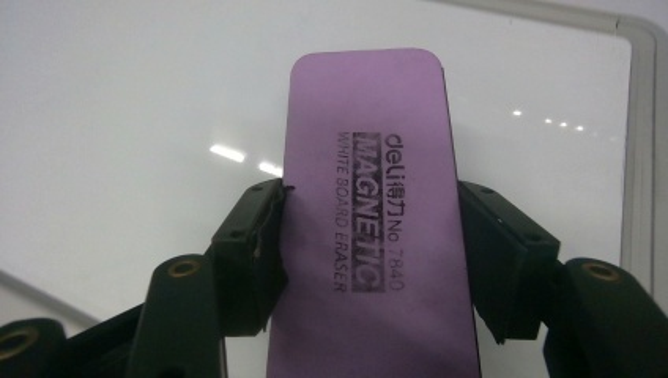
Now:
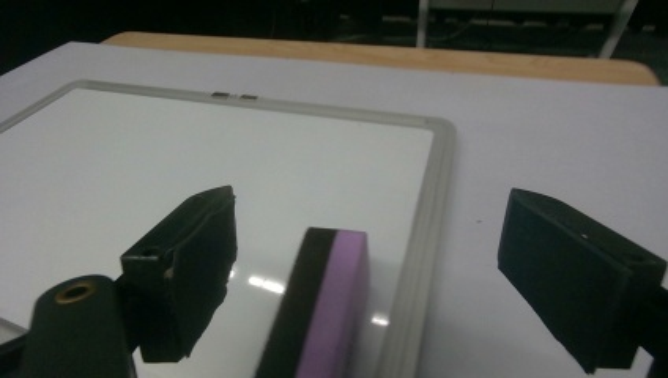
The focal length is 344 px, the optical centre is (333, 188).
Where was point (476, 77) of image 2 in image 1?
out of view
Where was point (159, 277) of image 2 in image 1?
on the gripper
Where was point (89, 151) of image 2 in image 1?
[108, 41]
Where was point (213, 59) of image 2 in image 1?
out of view
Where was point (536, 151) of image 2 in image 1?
out of view
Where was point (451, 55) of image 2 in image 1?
out of view
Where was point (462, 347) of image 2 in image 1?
out of view
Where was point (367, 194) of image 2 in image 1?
[541, 141]
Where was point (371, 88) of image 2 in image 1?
out of view
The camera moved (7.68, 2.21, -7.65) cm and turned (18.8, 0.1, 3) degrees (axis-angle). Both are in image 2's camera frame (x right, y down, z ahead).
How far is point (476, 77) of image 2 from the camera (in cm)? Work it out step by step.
In image 1: out of view, so can't triangulate
Depth by eye ~ 35.4 cm
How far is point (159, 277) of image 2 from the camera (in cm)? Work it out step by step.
In image 1: it moves with the camera, so can't triangulate
Depth by eye ~ 6.2 cm
